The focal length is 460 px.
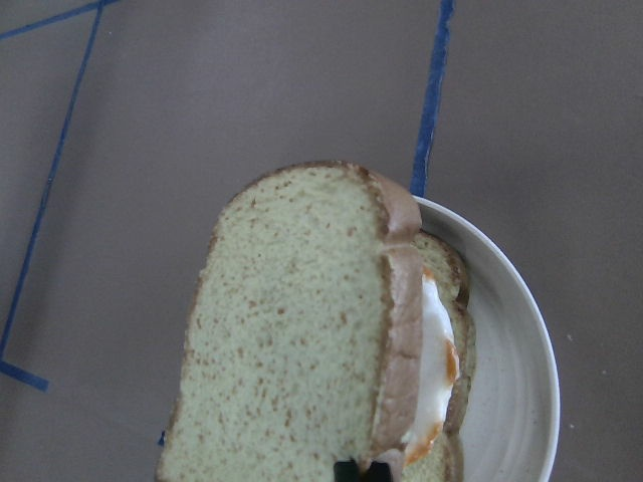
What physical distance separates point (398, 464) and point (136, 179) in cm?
37.1

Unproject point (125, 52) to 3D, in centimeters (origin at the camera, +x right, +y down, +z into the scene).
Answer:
(-20.8, -19.7, 48.8)

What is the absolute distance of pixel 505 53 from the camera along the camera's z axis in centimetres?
27.2

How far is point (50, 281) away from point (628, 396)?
1.565 ft

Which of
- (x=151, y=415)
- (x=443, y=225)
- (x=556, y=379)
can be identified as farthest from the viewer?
(x=151, y=415)

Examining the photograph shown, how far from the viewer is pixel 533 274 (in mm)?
236

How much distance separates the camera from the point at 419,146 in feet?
0.94

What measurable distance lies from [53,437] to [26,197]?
0.27m

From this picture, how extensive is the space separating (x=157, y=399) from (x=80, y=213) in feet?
0.71

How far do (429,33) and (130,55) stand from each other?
1.079 feet

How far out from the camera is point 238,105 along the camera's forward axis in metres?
0.38

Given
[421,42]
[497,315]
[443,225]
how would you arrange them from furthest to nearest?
[421,42]
[443,225]
[497,315]

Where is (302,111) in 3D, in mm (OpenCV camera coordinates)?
(-15, -94, 342)

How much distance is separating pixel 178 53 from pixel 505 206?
34.0 centimetres

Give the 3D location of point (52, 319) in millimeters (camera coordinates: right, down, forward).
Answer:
(-257, 77, 441)

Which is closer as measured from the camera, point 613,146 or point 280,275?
point 280,275

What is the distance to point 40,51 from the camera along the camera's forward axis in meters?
0.60

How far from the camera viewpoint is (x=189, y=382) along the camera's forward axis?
169mm

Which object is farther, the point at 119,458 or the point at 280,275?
the point at 119,458

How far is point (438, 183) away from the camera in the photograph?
274 mm

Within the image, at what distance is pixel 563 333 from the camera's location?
0.22 meters

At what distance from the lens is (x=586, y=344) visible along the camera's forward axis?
21.8 cm

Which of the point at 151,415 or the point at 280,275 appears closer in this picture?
the point at 280,275
